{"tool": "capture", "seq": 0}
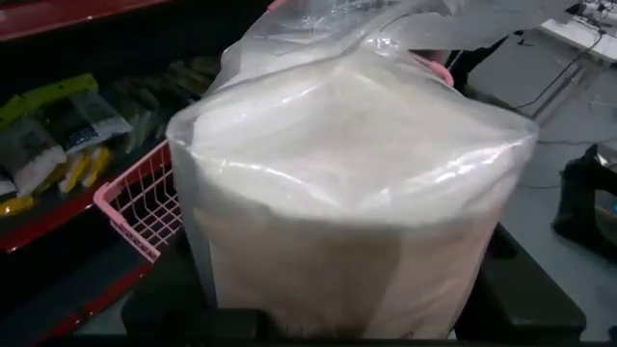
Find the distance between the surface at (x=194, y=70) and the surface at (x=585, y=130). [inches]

87.5

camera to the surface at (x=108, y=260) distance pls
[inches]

41.1

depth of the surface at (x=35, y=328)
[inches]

36.1

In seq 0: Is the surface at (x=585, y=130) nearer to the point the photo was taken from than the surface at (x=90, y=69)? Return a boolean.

false

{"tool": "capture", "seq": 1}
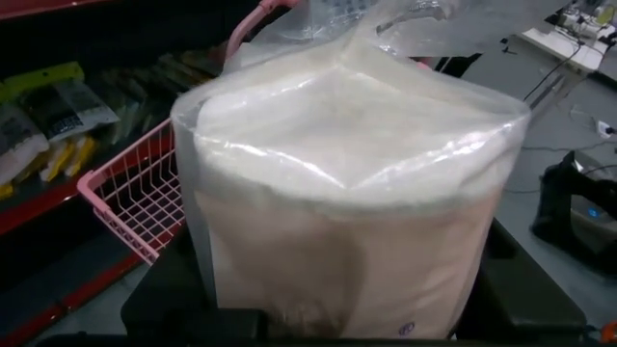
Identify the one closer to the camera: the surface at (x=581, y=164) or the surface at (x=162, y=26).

surface at (x=162, y=26)

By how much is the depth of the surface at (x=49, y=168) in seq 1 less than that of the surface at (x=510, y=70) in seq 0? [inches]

55.9

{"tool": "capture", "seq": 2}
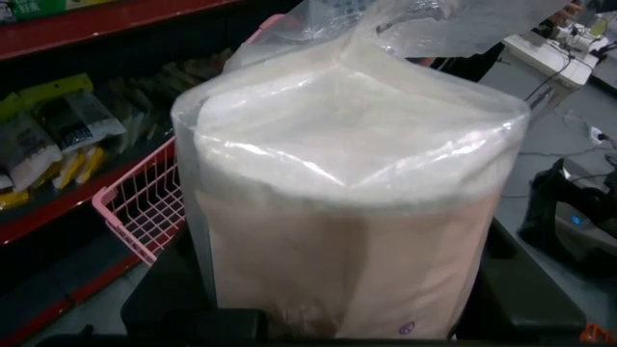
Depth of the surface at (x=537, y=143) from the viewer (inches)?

77.6

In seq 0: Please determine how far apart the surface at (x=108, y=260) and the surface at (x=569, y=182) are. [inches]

78.4

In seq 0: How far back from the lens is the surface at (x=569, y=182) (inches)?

60.2

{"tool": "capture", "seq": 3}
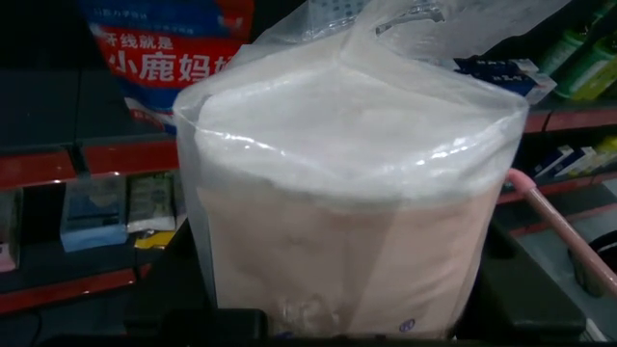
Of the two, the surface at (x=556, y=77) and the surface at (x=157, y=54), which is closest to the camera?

surface at (x=157, y=54)

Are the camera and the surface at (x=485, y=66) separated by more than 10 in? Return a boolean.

true

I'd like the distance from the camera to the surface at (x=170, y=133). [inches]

15.6

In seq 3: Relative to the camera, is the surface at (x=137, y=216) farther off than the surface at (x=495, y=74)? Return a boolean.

true

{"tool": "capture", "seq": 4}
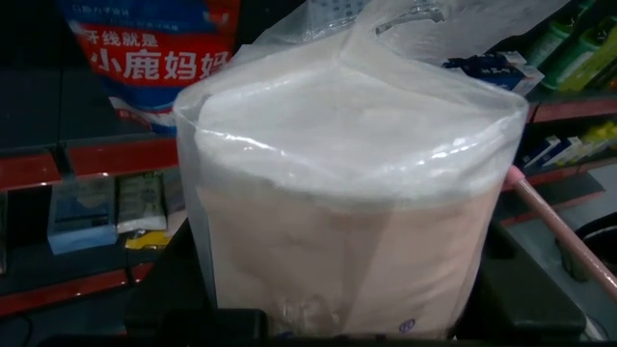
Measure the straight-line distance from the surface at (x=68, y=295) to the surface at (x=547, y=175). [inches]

56.5

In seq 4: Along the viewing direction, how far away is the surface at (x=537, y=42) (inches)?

25.9

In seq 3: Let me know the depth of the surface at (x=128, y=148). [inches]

15.0

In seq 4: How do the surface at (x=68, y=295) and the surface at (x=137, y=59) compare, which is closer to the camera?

surface at (x=137, y=59)

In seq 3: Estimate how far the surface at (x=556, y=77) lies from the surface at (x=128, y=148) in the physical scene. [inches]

32.5

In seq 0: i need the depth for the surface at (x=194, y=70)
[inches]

39.4

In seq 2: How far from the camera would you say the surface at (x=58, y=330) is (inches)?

38.4

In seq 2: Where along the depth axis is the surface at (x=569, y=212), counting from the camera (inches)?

57.3

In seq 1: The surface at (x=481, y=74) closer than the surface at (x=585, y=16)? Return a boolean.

false

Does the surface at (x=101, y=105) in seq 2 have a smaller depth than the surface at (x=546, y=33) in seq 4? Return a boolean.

false

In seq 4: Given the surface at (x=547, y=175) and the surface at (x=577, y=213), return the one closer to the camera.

surface at (x=547, y=175)

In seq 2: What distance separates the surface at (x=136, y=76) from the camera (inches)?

38.4

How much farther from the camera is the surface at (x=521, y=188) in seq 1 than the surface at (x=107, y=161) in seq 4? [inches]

47.9

